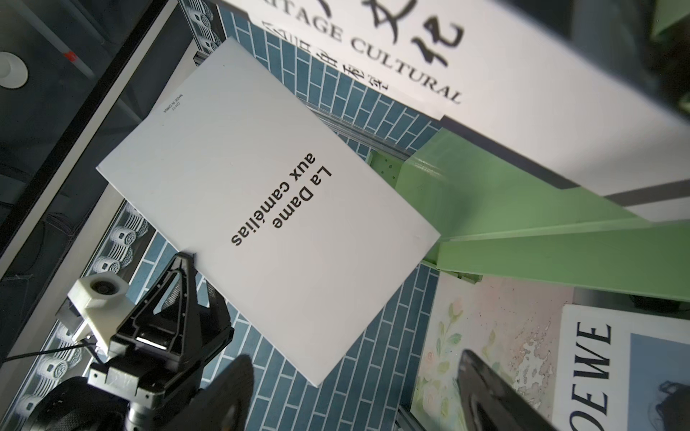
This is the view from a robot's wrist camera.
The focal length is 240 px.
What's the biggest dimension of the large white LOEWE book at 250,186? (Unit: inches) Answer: About 10.4 in, I think.
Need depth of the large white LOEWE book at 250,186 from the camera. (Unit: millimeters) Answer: Around 223 mm.
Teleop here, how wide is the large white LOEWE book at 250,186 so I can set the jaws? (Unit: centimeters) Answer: Best guess: 16.5 cm.
